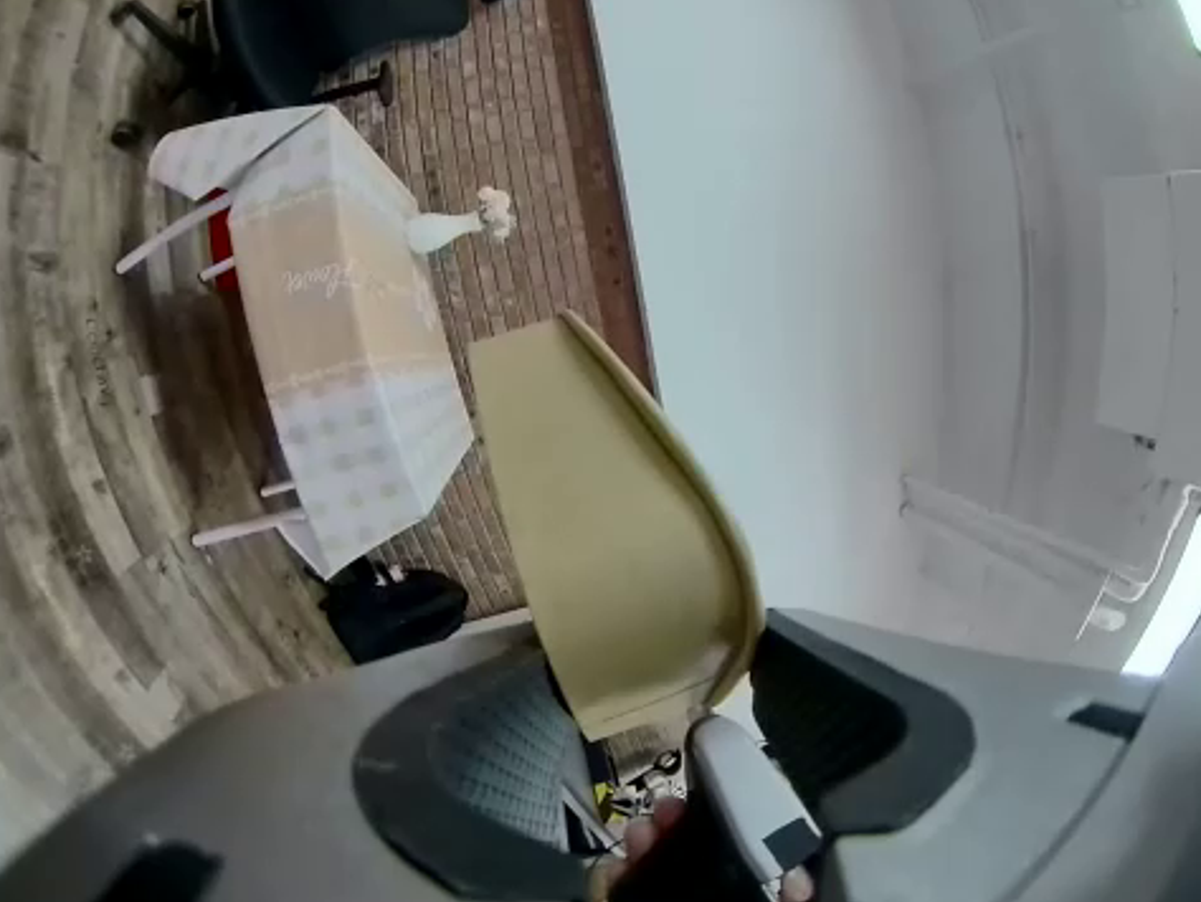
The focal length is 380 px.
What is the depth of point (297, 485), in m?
0.573
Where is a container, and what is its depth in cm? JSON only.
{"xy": [606, 533], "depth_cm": 8.7}
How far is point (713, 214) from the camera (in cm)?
130.8
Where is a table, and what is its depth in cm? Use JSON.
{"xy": [338, 330], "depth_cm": 55.2}
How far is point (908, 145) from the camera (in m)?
1.466
